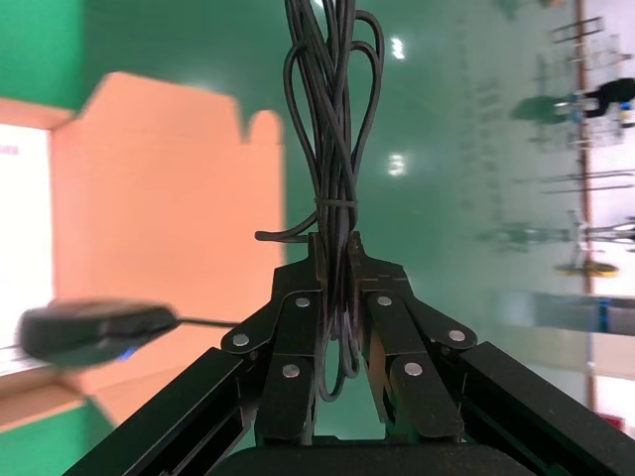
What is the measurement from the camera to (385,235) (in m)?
0.870

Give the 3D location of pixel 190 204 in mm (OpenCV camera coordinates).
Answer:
(-122, -32, 411)

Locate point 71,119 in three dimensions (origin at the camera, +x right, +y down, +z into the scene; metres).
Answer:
(-0.207, -0.100, 0.359)

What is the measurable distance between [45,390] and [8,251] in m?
0.121

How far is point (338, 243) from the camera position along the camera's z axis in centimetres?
14.3

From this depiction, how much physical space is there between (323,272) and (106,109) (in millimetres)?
308

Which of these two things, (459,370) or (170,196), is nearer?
(459,370)

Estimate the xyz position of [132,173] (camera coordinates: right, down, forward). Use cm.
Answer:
(-16.1, -5.6, 37.2)

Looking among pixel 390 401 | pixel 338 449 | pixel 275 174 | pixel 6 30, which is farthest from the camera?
pixel 275 174

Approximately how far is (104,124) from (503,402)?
36.8 cm

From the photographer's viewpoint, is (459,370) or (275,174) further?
(275,174)

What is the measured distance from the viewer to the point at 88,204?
355mm

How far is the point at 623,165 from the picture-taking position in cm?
311.7

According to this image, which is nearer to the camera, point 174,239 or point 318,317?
point 318,317

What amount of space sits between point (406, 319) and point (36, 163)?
0.380 meters

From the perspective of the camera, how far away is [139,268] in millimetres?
377

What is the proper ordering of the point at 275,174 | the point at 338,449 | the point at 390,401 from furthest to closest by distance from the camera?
the point at 275,174 → the point at 390,401 → the point at 338,449

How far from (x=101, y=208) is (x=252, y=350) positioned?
311mm

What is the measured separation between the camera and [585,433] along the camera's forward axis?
7.4 centimetres

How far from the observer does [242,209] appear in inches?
18.13

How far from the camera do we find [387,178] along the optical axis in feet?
2.890

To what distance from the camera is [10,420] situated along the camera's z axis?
30.6 cm

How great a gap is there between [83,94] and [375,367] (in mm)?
409
